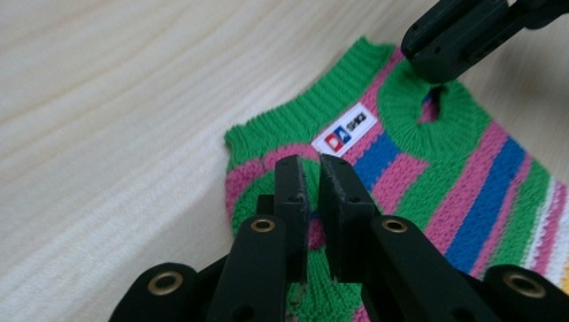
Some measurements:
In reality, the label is 1.4 centimeters wide.
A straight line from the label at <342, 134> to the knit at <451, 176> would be 6.3 centimeters long.
